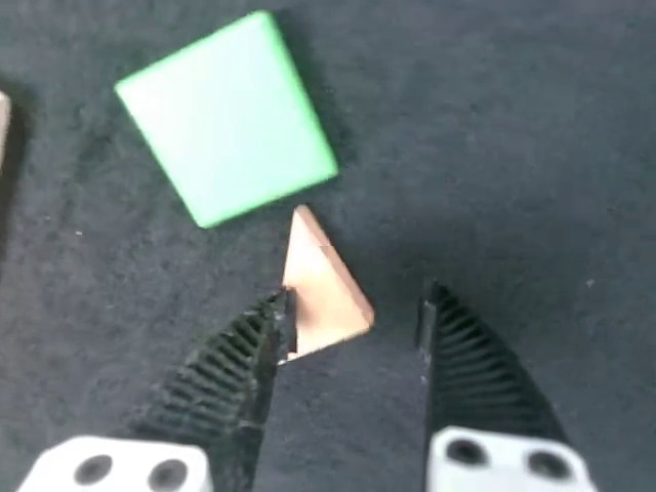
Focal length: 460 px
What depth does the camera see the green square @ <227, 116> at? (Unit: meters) ~0.098 m
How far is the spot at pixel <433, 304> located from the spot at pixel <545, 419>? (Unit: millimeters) ~37 mm
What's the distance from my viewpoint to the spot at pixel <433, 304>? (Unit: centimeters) ~11.5 cm
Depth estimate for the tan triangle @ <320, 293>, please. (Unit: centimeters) ~12.2 cm
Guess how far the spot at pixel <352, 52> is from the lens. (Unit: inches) ~4.0 in
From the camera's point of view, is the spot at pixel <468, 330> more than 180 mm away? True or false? False
